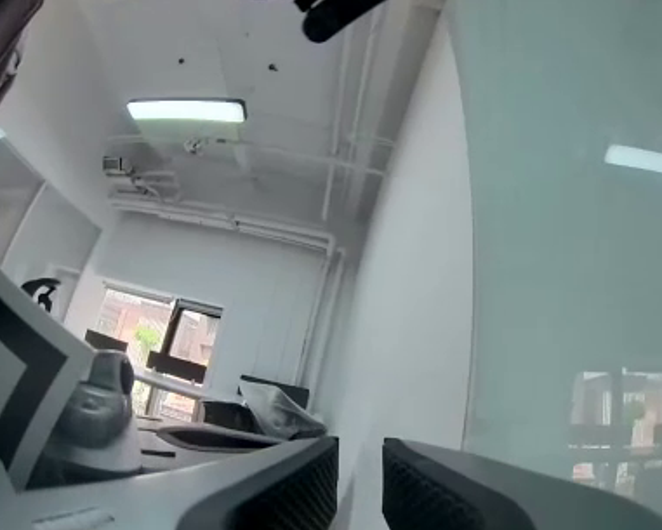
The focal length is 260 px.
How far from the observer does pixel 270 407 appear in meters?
1.05

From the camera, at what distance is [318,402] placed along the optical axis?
2669 millimetres

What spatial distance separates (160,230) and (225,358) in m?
2.11

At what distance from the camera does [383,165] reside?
287.4 cm

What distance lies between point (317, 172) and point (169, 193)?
81.87 inches

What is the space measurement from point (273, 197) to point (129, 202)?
2.09 m

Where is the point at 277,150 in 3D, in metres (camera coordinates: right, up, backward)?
(-0.515, 1.093, -2.446)

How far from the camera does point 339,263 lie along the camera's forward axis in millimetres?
3390

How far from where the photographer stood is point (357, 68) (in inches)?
81.69

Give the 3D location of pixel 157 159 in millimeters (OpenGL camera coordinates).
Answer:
(-2616, 1666, -3589)

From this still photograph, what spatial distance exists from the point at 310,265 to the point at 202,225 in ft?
5.38

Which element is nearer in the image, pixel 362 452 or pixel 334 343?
pixel 362 452

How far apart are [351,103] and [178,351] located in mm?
3438

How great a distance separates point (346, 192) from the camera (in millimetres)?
3357

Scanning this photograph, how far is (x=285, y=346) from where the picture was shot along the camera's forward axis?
2.97 m

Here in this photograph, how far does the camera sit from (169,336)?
3.04 metres

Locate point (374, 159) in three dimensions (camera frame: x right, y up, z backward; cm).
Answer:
(45.8, 117.6, -281.6)

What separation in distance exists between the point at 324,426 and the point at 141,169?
4.32 meters

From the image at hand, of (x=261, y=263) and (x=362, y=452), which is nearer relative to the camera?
(x=362, y=452)

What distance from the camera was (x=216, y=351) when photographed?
2916 mm

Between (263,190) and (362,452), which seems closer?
(362,452)
